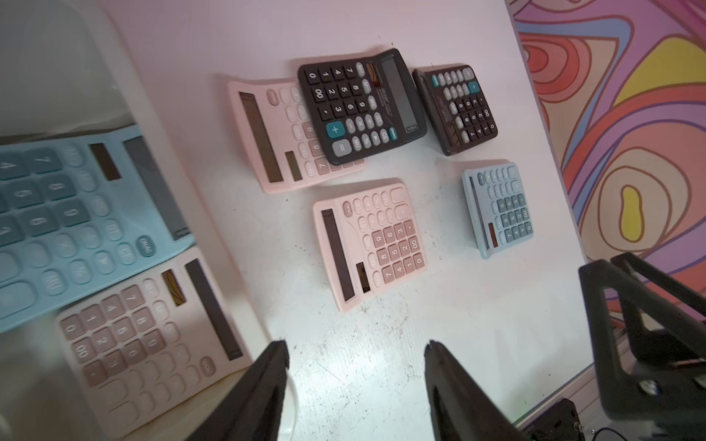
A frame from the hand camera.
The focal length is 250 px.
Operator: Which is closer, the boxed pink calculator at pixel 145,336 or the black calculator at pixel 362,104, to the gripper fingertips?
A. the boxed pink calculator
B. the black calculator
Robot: A
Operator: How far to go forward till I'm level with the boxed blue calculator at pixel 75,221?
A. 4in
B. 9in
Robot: A
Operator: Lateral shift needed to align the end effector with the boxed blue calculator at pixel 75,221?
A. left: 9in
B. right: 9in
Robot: A
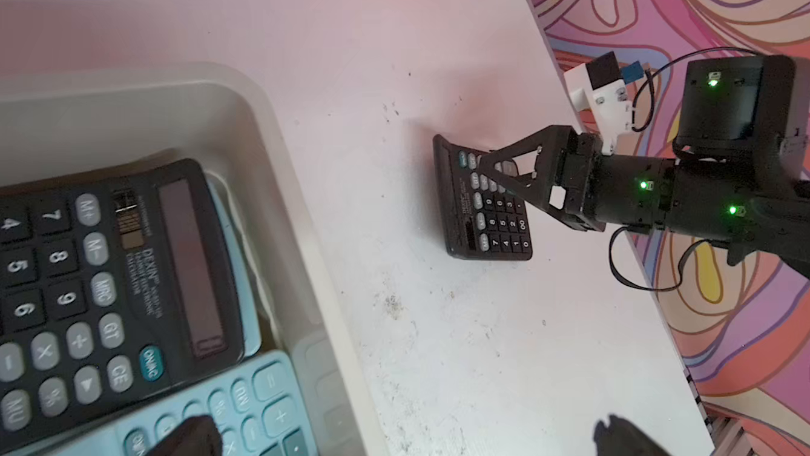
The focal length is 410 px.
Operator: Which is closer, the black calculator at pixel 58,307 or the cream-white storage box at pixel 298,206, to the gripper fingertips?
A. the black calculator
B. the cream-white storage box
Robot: B
